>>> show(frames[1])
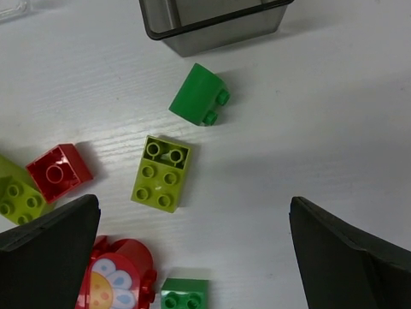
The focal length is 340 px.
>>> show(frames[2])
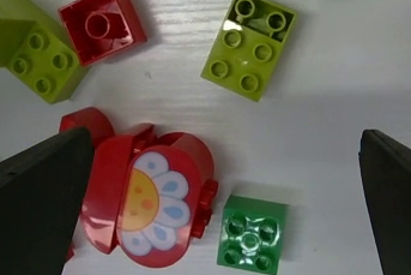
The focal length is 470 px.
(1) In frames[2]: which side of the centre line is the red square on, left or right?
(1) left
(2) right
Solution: 1
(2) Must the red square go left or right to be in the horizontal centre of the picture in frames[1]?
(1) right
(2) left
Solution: 1
